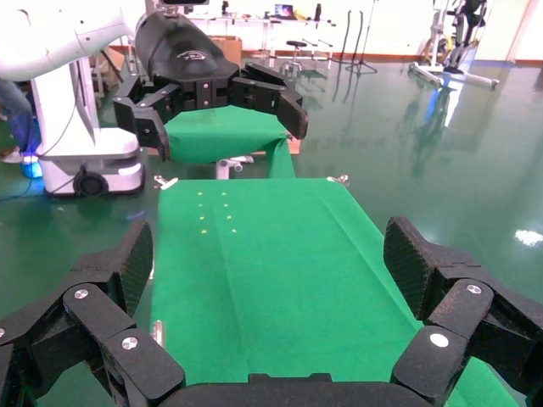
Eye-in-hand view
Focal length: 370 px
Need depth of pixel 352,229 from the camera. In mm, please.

961 mm

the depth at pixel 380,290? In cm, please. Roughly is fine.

78 cm

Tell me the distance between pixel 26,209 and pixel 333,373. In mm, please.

1956 mm

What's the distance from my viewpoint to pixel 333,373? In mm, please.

605 mm

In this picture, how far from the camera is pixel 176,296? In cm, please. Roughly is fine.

72 cm

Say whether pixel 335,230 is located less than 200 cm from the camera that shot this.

yes

